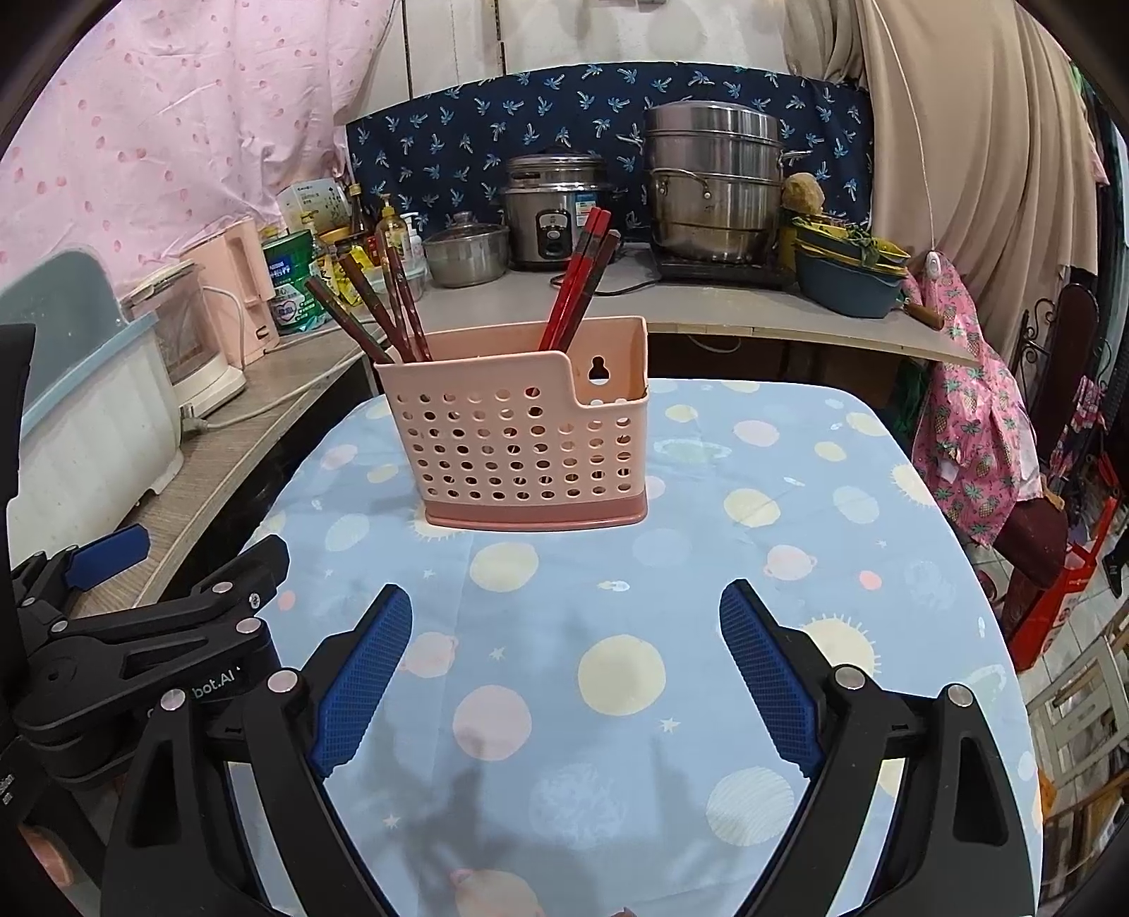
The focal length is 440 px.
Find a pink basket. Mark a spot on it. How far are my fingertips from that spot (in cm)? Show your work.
Where the fingertips would meet: pixel (571, 594), depth ~ 12.9 cm
Pink basket: pixel (511, 437), depth ~ 29.5 cm
Forward = object depth - fingertip depth = 29.5 - 12.9 = 16.6 cm
Right of the fingertips ~ -3.9 cm
Down from the fingertips ~ -6.1 cm
Distance = sqrt(forward**2 + right**2 + down**2) = sqrt(16.6**2 + (-3.9)**2 + (-6.1)**2) = 18.1 cm
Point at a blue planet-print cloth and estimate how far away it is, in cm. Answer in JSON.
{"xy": [566, 750], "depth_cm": 20.8}
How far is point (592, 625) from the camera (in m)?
0.272
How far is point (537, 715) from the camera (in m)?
0.226
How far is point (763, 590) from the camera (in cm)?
27.6
